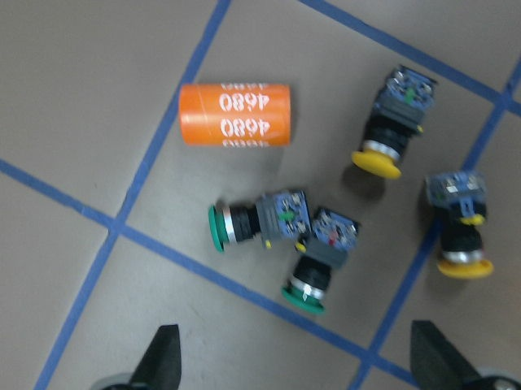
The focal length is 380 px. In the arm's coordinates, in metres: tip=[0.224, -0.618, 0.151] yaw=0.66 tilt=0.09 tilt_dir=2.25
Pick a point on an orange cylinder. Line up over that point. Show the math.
Orange cylinder: at (232, 115)
Where the gripper would land: (279, 259)
Offset right in the picture: about -0.033 m
Offset up in the picture: about 0.114 m
Picture right, in the arm's axes = (cos(yaw), sin(yaw)) = (cos(0.66), sin(0.66)) = (0.790, 0.613)
Picture up, in the arm's axes = (-sin(yaw), cos(yaw)) = (-0.613, 0.790)
Move = offset right * picture right + offset up * picture up = -0.033 * (0.790, 0.613) + 0.114 * (-0.613, 0.790) = (-0.096, 0.070) m
Goal = tip + move = (0.224, -0.618) + (-0.096, 0.070) = (0.128, -0.548) m
Length of the move = sqrt((-0.096)^2 + 0.070^2) = 0.119 m
Lined up already (within 0.02 m)? 0.119 >= 0.02, so no
